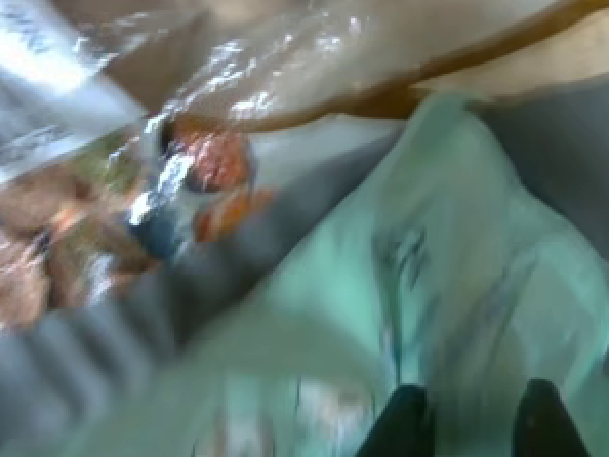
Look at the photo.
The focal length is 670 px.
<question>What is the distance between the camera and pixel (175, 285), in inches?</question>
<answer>5.1 inches, roughly.</answer>
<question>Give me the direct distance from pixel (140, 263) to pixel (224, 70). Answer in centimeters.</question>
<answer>About 4.2 centimeters.</answer>
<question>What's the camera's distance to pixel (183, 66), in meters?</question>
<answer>Pixel (183, 66) sits about 0.098 meters away.</answer>
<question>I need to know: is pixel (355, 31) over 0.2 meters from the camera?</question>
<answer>No</answer>
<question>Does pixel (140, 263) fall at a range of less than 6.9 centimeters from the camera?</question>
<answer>No</answer>
